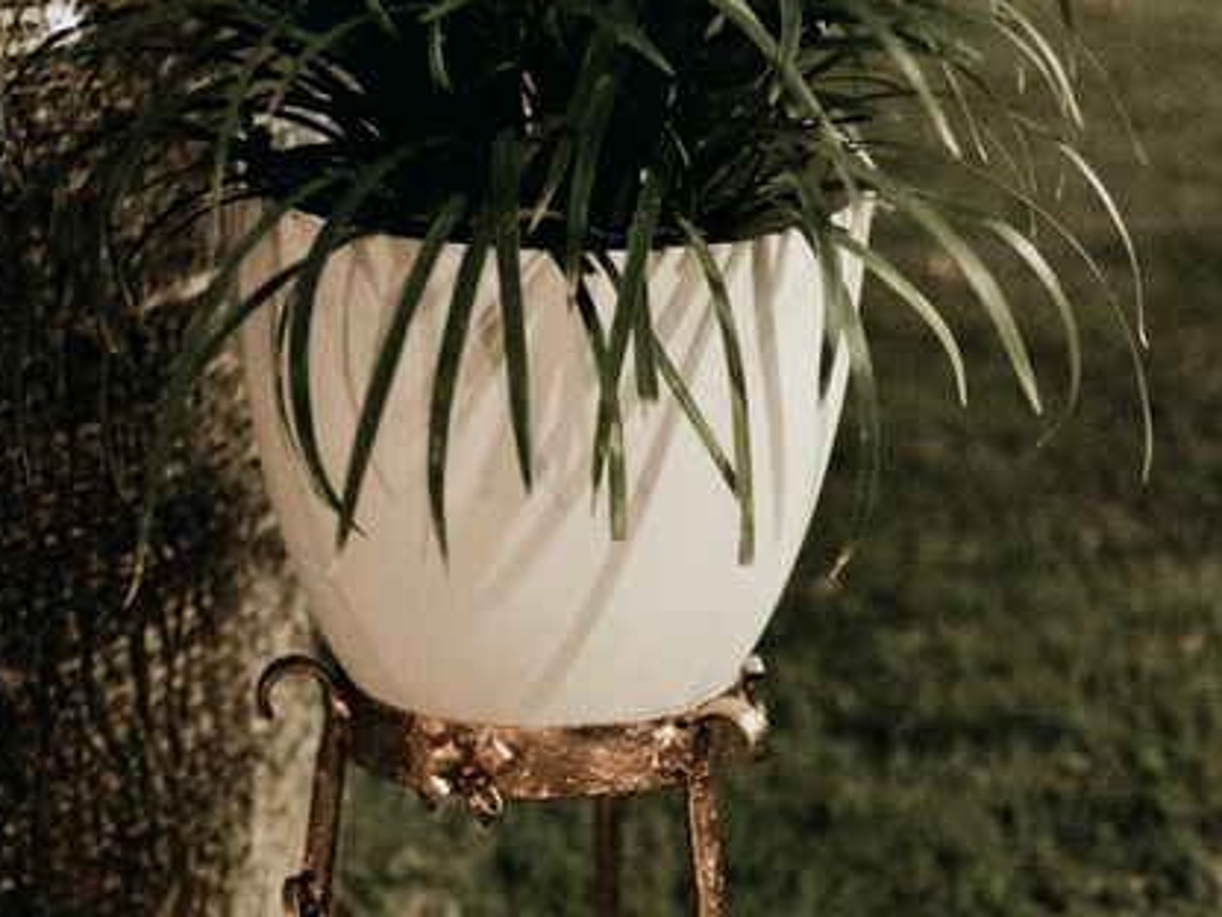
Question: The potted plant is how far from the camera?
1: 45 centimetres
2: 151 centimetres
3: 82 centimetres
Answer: 2

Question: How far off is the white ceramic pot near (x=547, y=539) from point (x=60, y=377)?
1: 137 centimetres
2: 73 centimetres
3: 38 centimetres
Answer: 3

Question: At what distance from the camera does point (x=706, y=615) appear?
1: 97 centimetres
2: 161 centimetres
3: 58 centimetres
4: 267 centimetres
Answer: 2

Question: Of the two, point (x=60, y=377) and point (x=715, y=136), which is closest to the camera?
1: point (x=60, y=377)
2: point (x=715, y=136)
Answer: 2

